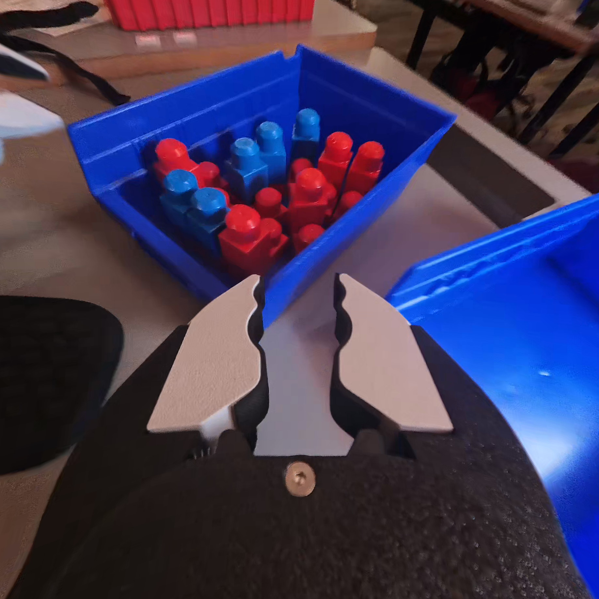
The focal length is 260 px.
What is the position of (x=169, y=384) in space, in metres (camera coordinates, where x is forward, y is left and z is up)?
(0.073, 0.036, -0.023)

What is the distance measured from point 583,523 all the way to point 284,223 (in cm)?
34.0

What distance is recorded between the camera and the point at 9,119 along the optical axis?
0.538 feet

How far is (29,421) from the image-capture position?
179 mm

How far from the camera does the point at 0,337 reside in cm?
20.2

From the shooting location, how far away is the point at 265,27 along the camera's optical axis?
524mm

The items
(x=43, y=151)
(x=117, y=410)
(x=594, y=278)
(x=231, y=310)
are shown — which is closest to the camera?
(x=117, y=410)

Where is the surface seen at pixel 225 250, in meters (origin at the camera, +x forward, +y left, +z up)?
(0.228, 0.064, 0.043)

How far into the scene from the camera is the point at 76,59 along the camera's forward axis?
394 millimetres

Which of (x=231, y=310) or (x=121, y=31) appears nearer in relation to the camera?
(x=231, y=310)

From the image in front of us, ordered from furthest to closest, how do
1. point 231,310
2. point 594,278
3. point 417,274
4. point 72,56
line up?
point 72,56, point 594,278, point 417,274, point 231,310

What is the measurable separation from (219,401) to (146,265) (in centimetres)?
24.7

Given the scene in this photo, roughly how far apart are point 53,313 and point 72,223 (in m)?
0.125

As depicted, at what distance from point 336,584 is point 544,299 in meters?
0.371

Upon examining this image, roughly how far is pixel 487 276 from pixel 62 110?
59.3 centimetres

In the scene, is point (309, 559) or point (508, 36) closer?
point (309, 559)

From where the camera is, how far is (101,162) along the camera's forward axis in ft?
0.722

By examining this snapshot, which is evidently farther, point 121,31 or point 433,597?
point 121,31

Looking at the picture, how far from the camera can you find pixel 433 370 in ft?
0.252

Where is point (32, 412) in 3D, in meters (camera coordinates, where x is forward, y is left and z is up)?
(0.182, 0.182, -0.077)

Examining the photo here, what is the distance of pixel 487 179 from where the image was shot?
39.0cm

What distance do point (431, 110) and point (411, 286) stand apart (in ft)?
0.658

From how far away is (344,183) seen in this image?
0.285 metres
